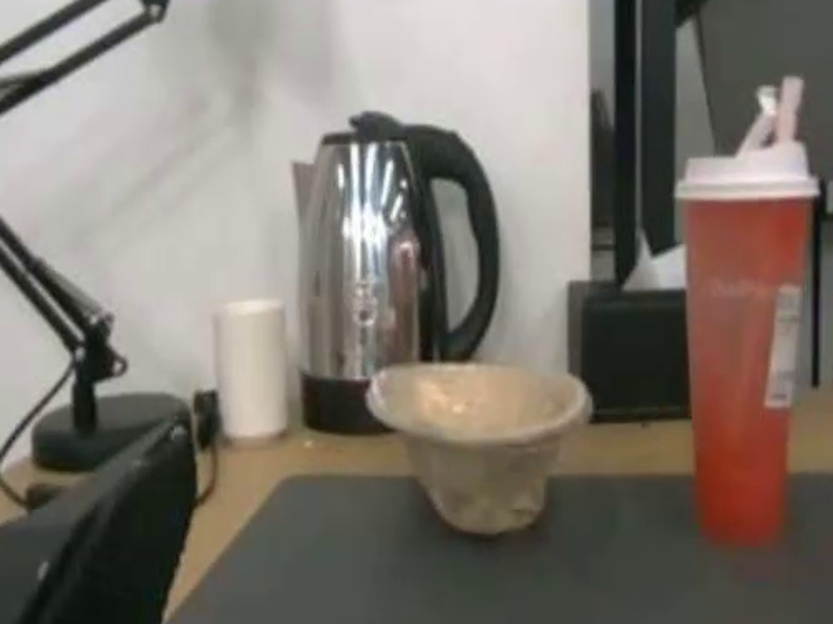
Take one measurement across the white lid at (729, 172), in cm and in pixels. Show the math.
Real size ≈ 7.2 cm
Endpoints: (686, 174), (809, 169)
Size in pixels = √((809 − 686)² + (174 − 169)²) = 123 px
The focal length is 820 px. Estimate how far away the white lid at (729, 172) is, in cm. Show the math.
Distance from the camera = focal length × real size ÷ size in pixels = 820 × 7.2 ÷ 123 = 48.0 cm
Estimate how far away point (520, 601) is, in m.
0.465
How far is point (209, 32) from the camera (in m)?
0.915
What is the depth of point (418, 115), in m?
0.903
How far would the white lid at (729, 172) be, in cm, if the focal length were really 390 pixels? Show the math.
Distance from the camera = focal length × real size ÷ size in pixels = 390 × 7.2 ÷ 123 = 22.8 cm
